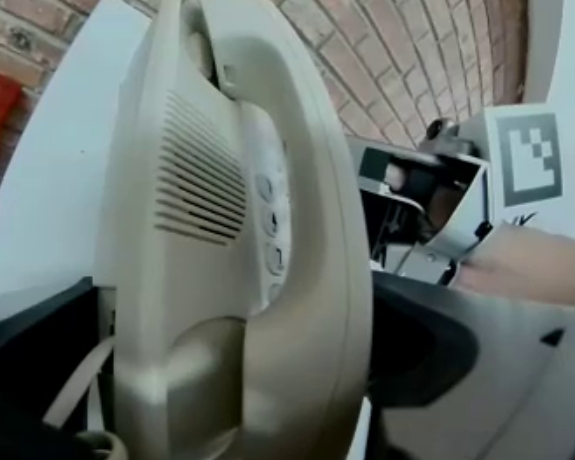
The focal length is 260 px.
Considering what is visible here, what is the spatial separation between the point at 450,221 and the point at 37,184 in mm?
221

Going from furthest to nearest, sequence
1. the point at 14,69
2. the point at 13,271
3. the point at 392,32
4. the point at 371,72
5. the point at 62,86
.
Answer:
the point at 371,72, the point at 392,32, the point at 14,69, the point at 62,86, the point at 13,271

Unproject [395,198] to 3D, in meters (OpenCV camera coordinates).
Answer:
(0.069, -0.017, 0.170)

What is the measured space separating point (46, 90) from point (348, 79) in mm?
546

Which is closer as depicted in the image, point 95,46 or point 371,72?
point 95,46

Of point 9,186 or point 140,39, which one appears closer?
point 9,186

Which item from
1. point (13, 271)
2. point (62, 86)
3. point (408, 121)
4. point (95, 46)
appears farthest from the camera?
point (408, 121)

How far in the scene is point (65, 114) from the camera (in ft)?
0.383

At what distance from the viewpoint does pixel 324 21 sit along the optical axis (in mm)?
366

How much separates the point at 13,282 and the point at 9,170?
0.054m

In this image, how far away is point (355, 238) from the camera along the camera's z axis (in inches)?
3.42

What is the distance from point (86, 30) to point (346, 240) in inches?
10.87

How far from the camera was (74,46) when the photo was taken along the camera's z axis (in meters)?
0.134

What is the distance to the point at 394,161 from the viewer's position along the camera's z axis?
0.161 meters

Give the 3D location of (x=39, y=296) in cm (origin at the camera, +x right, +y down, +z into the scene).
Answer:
(-9.8, 3.6, 8.4)

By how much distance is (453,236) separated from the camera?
0.501 feet

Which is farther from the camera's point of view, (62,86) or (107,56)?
(107,56)

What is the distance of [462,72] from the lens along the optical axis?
2.045ft

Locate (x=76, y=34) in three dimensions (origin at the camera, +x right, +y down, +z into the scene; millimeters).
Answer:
(-291, -262, 222)

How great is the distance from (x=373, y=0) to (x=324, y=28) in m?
0.108

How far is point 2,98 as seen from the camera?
20.9 centimetres

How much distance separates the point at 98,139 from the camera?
13.6 centimetres

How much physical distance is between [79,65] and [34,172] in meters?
0.114
